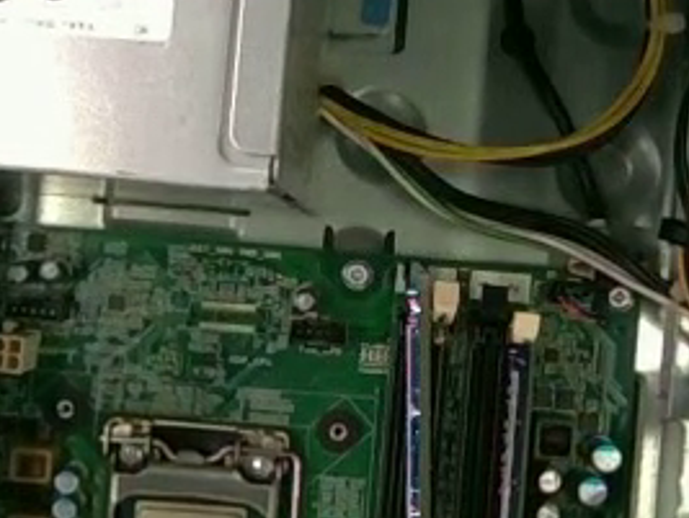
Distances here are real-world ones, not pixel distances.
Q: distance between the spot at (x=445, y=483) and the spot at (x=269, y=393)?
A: Around 5.3 cm.
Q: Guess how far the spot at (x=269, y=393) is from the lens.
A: Around 28.2 cm.
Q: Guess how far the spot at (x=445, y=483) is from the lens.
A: Around 27.8 cm.
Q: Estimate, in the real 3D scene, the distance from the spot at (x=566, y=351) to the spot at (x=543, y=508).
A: Around 4.3 cm.
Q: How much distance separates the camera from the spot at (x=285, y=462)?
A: Around 28.0 cm.
